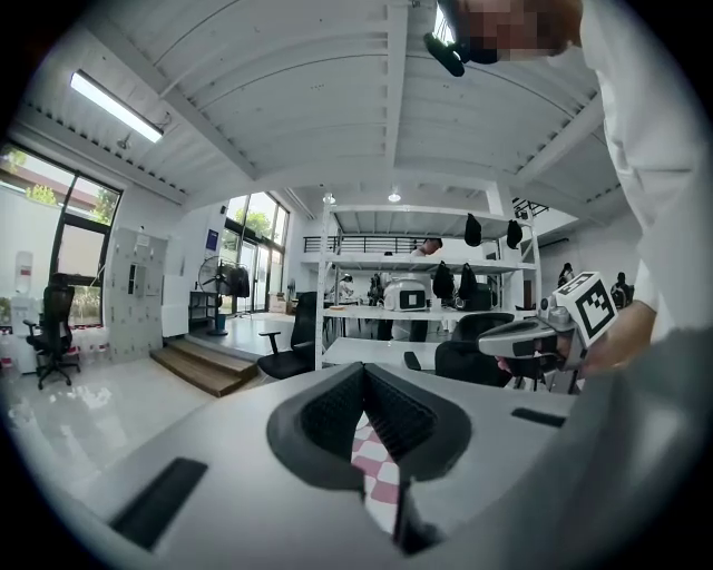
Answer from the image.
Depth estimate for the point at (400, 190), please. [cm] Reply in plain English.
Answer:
The point at (400, 190) is at a depth of 591.4 cm.
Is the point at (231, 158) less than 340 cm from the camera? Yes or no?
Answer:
yes
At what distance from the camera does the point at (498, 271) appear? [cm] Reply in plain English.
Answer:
The camera is separated from the point at (498, 271) by 137.4 cm.
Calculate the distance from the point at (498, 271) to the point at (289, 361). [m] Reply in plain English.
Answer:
The point at (498, 271) and the point at (289, 361) sit about 2.216 m from each other.
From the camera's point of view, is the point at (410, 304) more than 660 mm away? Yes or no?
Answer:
yes
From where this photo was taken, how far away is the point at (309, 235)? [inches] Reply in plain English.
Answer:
The distance from the camera to the point at (309, 235) is 282.0 in.
